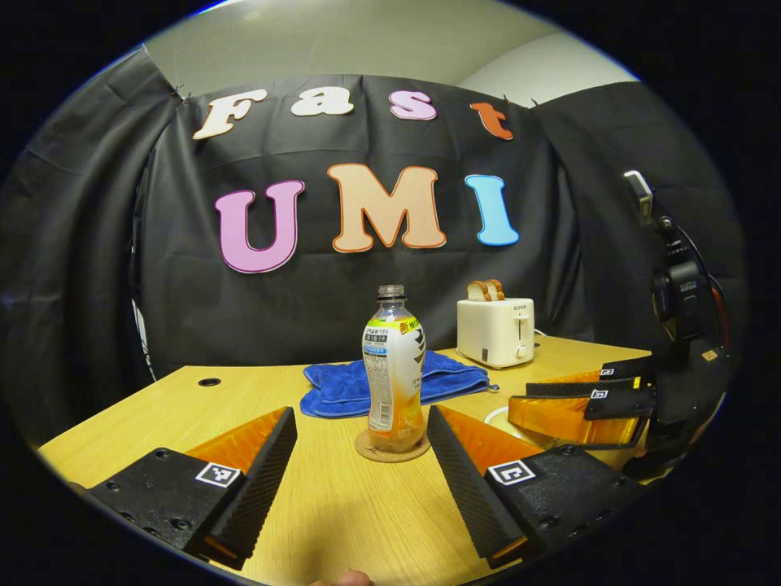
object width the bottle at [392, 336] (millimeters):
53
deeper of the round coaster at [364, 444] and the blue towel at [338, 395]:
blue towel
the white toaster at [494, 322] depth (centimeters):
52.0
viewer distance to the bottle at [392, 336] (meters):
0.224
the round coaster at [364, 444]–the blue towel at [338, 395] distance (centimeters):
13.3
